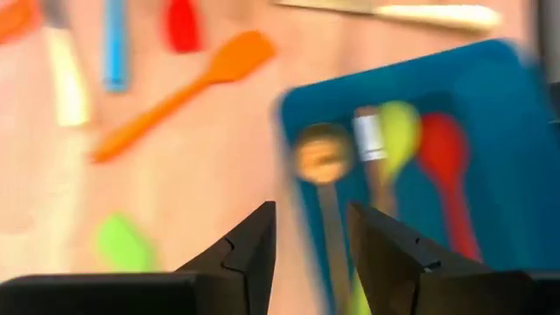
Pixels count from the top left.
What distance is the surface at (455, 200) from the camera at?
9.9 inches.
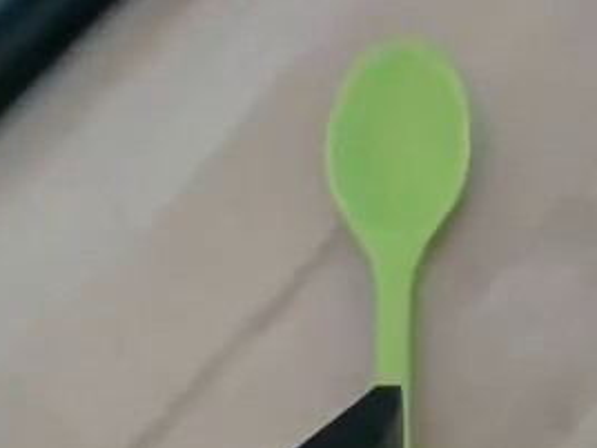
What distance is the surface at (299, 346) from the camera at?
8.6 inches.
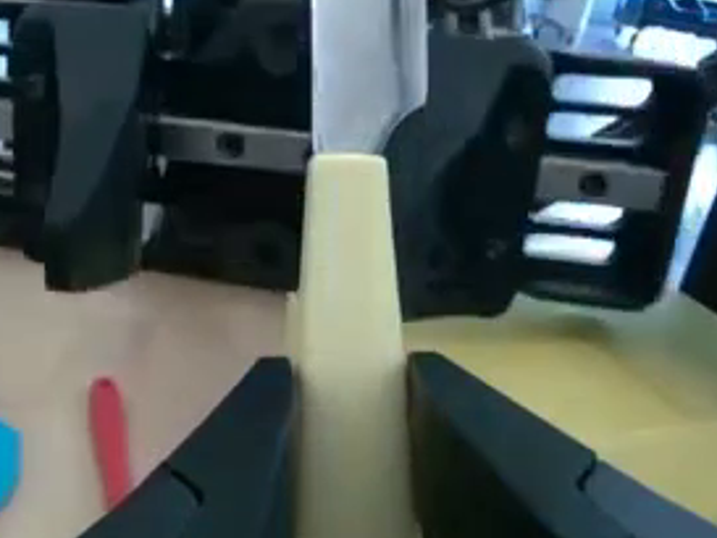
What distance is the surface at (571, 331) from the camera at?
24.2 inches.
